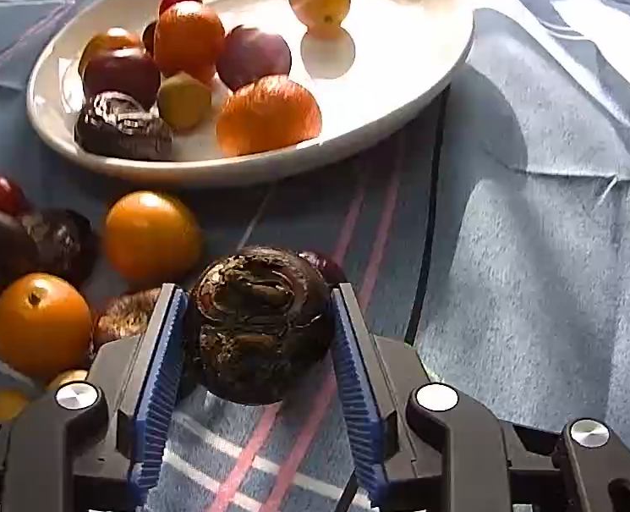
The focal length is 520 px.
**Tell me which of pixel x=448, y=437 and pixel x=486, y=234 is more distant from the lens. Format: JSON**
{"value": "pixel x=486, y=234"}

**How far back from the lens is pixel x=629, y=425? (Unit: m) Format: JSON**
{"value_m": 0.141}

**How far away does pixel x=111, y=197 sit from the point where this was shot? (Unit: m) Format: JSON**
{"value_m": 0.232}

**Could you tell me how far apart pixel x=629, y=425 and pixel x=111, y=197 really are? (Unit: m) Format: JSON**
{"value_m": 0.234}

